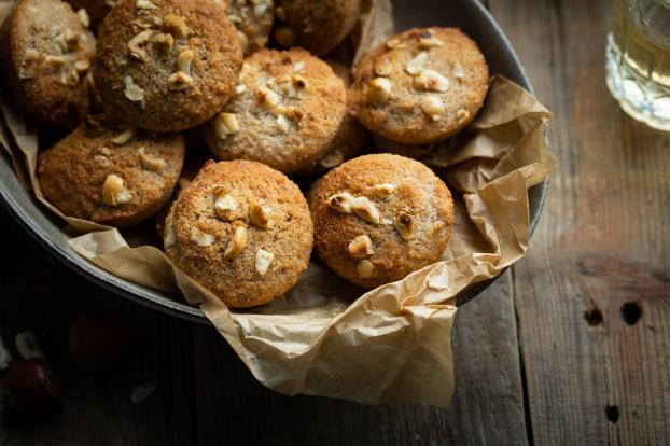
Give me the width of the muffin located at (240, 232), please. -> approx. 62 millimetres
Checking: how far is the muffin located at (240, 232) from my camera right now? -> approx. 484 millimetres
